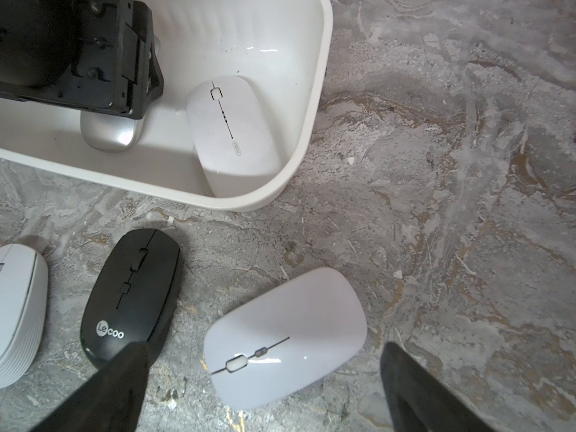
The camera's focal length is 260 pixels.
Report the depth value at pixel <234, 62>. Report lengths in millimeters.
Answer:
239
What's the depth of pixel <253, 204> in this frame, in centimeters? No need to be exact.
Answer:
15
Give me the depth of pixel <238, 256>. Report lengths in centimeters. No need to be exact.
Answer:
21
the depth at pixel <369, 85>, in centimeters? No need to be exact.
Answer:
23
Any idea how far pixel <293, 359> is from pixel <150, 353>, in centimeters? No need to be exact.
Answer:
10
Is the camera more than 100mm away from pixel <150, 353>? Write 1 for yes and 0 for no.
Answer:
1
